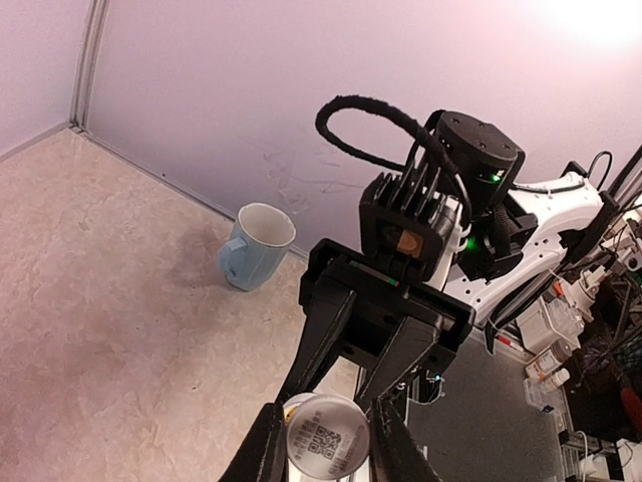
Question: Listing the bottle at (545, 364) and the pale blue mug by position from left to right, someone accidentally reversed the order. Which ended up last, the bottle at (545, 364) or the pale blue mug?
A. the bottle
B. the pale blue mug
Answer: B

Question: If this photo were flipped upside down, would the pale blue mug appear above the lid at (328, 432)?
A. yes
B. no
Answer: B

Question: In a left-right mirrored copy of the photo, which side of the lid is the bottle at (545, 364) on, right or left?
A. left
B. right
Answer: A

Question: Suppose a depth sensor read the lid as exactly as far away as the pale blue mug, and the reading for the pale blue mug was accurate. Was the reading for the lid too high or too low?
A. too low
B. too high
Answer: B

Question: Which of the bottle at (545, 364) or the lid would a ball rolled straight from the camera at constant speed hit first, if aimed at each in turn?
A. the lid
B. the bottle
Answer: A

